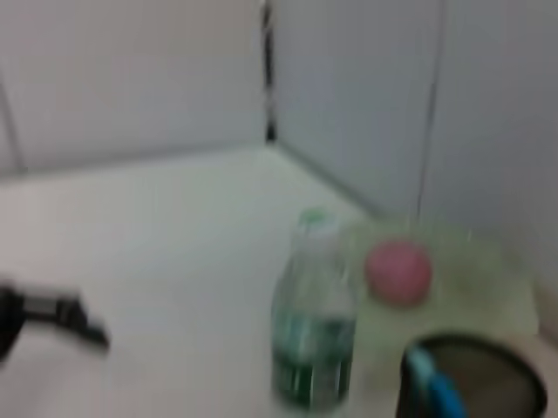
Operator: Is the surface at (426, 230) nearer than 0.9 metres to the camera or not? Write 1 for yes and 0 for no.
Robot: 1
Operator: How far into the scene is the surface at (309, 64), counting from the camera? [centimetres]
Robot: ~78.8 centimetres
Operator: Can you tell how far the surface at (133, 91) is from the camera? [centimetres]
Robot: ~83.0 centimetres
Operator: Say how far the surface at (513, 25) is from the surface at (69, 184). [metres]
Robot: ~0.616 metres
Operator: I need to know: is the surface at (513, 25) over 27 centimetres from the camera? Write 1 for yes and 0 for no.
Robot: 1
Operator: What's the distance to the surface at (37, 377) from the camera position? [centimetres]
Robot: ~44.2 centimetres
